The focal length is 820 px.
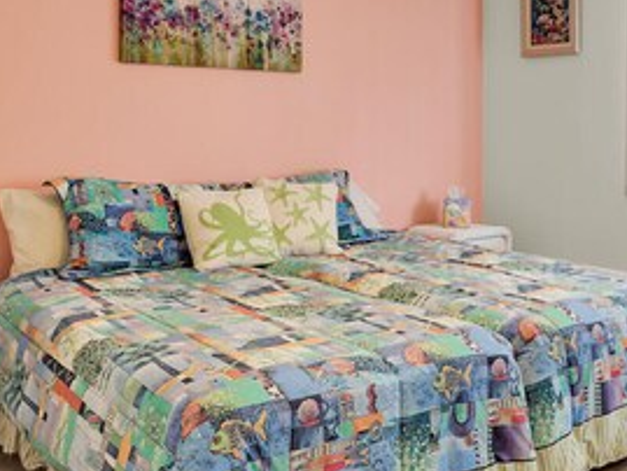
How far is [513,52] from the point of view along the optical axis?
4.81 m

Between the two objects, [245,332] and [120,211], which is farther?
[120,211]

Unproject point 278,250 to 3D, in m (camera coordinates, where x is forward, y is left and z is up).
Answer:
(3.72, 0.13, -0.06)

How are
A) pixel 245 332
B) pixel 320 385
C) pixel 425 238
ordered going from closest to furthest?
pixel 320 385 < pixel 245 332 < pixel 425 238

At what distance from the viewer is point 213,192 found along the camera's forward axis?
3758mm

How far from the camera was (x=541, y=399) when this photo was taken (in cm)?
246

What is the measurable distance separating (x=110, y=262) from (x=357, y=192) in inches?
55.3

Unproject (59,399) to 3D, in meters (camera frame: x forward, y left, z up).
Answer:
(2.59, 0.69, -0.45)

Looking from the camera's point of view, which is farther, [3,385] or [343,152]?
[343,152]

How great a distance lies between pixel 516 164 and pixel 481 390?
110 inches

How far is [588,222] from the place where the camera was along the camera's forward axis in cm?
444

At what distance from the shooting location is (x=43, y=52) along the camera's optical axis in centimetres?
372

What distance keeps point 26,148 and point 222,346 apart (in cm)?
176

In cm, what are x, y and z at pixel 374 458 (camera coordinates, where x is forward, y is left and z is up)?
(215, -16, -56)

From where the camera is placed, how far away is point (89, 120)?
12.6ft

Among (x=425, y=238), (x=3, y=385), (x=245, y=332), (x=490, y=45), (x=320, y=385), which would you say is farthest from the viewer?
(x=490, y=45)

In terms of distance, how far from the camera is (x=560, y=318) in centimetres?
259

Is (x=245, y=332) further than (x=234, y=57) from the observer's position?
No

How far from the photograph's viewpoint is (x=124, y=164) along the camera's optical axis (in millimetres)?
3943

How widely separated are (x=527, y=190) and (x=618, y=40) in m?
1.08

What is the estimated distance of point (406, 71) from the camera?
15.6ft

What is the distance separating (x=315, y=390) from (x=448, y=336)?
488mm

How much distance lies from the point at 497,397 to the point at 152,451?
36.7 inches
